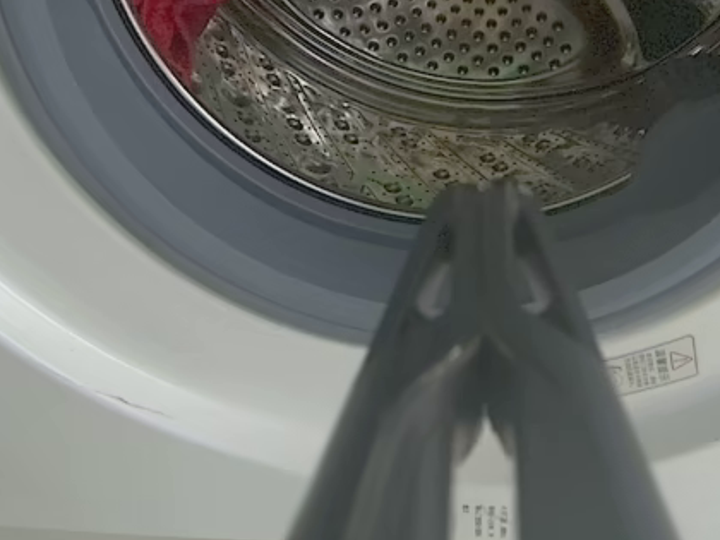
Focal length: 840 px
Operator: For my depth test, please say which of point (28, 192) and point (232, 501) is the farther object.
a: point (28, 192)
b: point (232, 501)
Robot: b
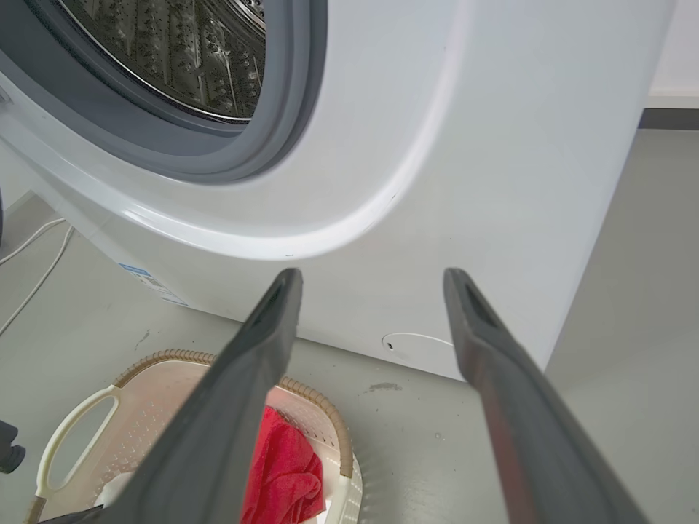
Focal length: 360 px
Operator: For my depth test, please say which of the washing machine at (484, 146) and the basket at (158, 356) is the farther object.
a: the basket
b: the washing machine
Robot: a
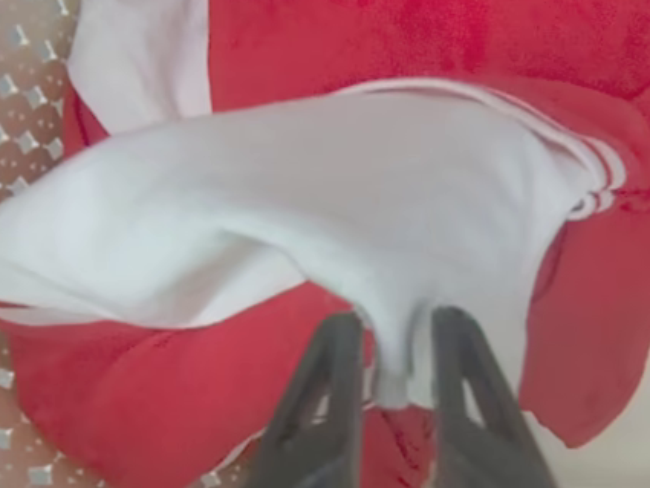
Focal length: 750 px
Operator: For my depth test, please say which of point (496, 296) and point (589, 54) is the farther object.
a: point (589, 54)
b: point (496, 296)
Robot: a
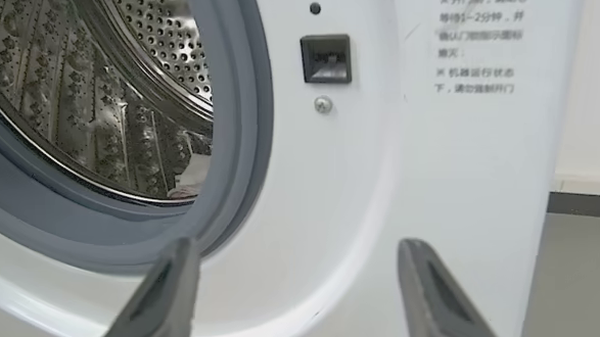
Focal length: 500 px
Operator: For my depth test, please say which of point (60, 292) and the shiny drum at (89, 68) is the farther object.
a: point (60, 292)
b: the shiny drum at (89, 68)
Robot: b
